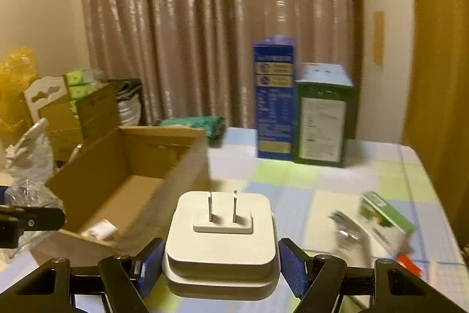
Edge to edge, how wide is the white charger? A rough figure will do. Spell it out. five centimetres
